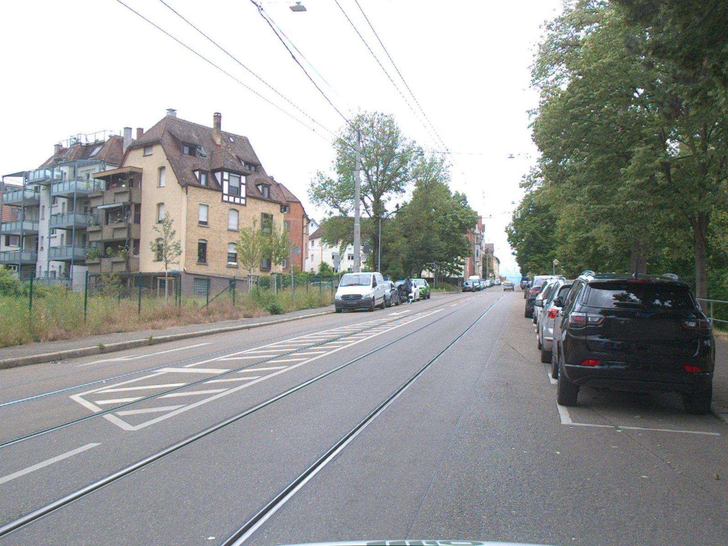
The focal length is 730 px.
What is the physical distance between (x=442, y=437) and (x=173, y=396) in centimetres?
413

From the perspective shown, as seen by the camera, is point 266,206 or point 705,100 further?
point 266,206

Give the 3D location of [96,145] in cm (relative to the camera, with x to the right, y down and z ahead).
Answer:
(-2754, -1253, 7656)

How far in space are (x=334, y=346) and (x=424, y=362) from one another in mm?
3787

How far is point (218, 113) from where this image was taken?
70711mm

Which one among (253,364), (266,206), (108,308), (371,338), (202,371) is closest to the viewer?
(202,371)

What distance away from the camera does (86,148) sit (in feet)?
253

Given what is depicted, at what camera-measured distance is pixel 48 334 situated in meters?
16.9

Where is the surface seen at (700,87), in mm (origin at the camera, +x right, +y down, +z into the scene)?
(6341, -3343, 13648)

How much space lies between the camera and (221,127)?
232 ft

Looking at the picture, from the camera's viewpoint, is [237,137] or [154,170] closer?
[154,170]

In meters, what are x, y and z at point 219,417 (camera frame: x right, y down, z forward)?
(-1.58, 1.51, 8.11)

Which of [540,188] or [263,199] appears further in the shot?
[263,199]

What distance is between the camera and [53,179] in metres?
72.7

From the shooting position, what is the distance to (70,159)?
7526cm

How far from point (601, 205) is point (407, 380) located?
1215cm

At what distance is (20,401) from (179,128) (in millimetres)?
61423

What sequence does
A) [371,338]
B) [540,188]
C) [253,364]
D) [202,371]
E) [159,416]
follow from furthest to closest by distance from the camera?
[540,188]
[371,338]
[253,364]
[202,371]
[159,416]

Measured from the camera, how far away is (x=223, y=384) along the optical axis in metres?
10.6

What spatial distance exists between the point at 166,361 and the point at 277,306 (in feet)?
61.6

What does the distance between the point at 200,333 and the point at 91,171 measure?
58.2m

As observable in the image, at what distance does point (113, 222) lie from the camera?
69.0 metres

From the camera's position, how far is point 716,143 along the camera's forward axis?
18906 mm
